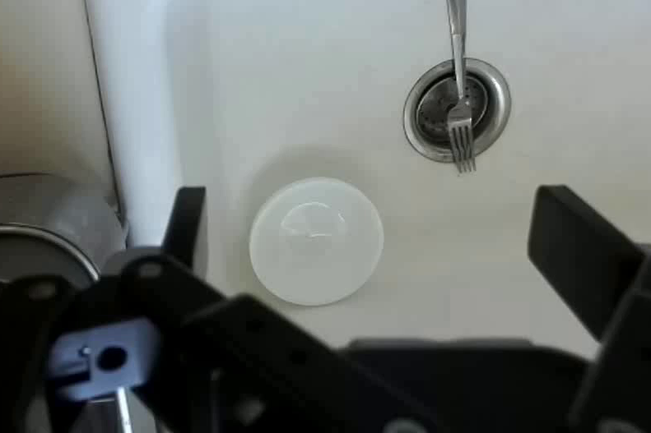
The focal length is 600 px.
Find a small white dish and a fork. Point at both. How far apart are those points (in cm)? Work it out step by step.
Small white dish: at (317, 241), depth: about 62.5 cm
Fork: at (458, 66), depth: about 61.3 cm
Offset across the image: about 22.8 cm
Depth offset = 62.5 - 61.3 = 1.2 cm
Total distance = sqrt(offset across the image^2 + depth offset^2) = sqrt(22.8^2 + 1.2^2) = 22.8 cm
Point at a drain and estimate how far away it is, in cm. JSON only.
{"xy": [499, 120], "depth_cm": 63.8}
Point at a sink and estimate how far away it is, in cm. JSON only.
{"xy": [129, 47], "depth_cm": 36.4}
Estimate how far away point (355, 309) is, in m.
0.660
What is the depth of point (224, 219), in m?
0.615
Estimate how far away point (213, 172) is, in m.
0.597
